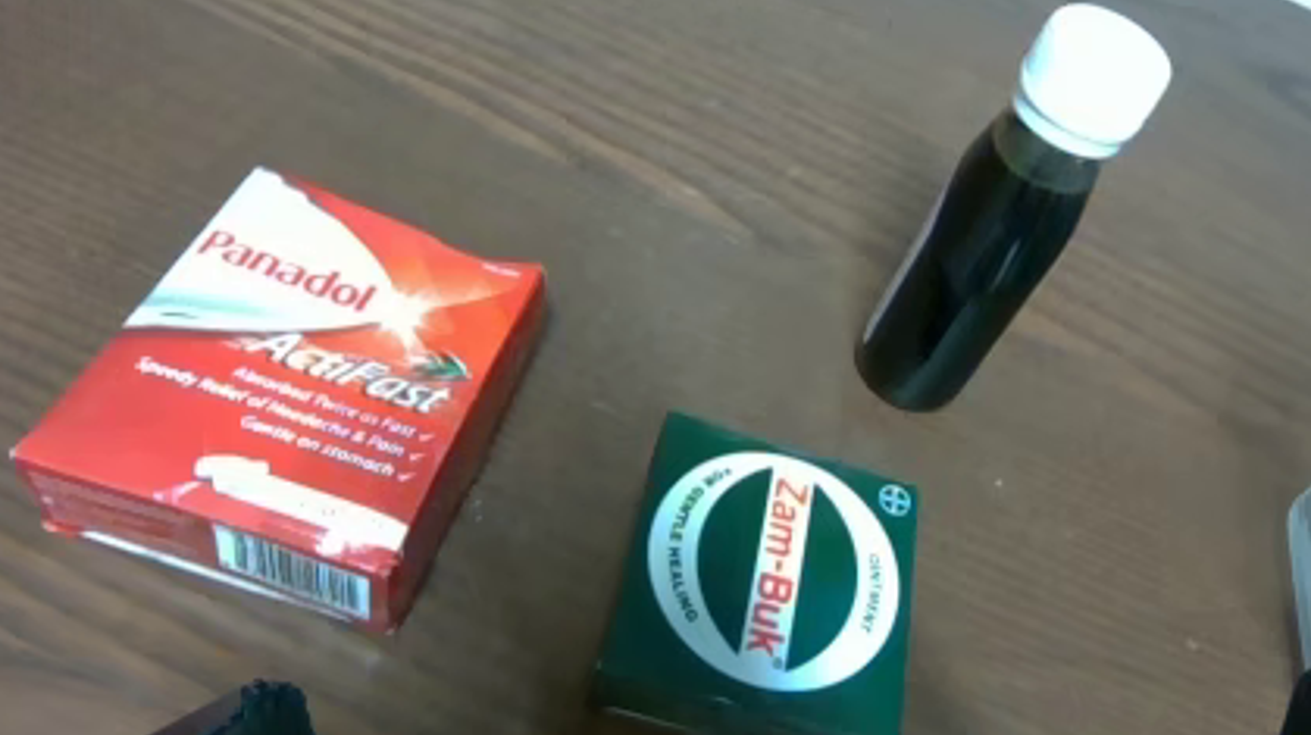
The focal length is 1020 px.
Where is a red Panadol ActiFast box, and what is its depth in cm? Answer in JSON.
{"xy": [255, 448], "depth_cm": 19.4}
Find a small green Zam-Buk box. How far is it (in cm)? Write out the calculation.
Position in the image: (755, 639)
Edge pixels: (626, 561), (904, 634)
Span in pixels = √((904 - 626)² + (634 - 561)²) = 287 px
Real span ≈ 6.1 cm
Depth = focal length × real span / span in pixels = 1020 × 6.1 / 287 = 21.7 cm
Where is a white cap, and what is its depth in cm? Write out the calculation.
Position in the image: (1096, 67)
Edge pixels: (1054, 142), (1126, 21)
Span in pixels = √((1126 - 1054)² + (142 - 21)²) = 141 px
Real span ≈ 3.1 cm
Depth = focal length × real span / span in pixels = 1020 × 3.1 / 141 = 22.4 cm
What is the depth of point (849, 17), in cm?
40.6
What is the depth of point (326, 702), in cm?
19.8
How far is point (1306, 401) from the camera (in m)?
0.342
